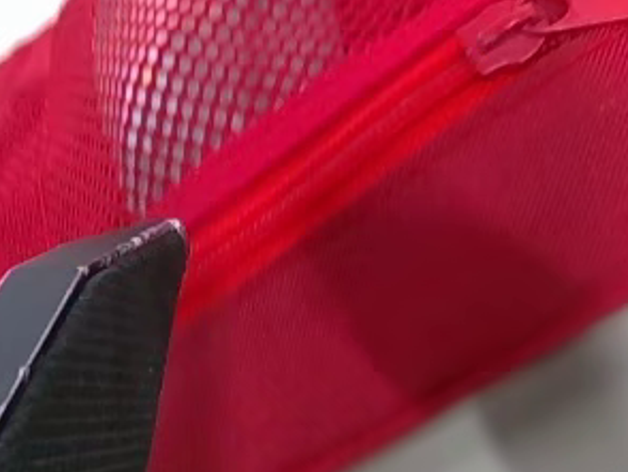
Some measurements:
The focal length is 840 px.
<question>Which one is more in the foreground, the spot at x=67, y=112 or the spot at x=272, y=195?</question>
<answer>the spot at x=272, y=195</answer>
<question>Please report the distance between the lens and the spot at x=466, y=33.</question>
<answer>10.7 centimeters</answer>
<question>At what distance from the camera does the spot at x=225, y=300 appear?</question>
<answer>12.5 centimeters</answer>
<question>How much more depth does the spot at x=73, y=35 have than the spot at x=579, y=374?</question>
<answer>6.8 centimeters</answer>
<question>If I'm looking through this camera, how far away is the spot at x=255, y=291?</question>
<answer>12.3 centimeters</answer>
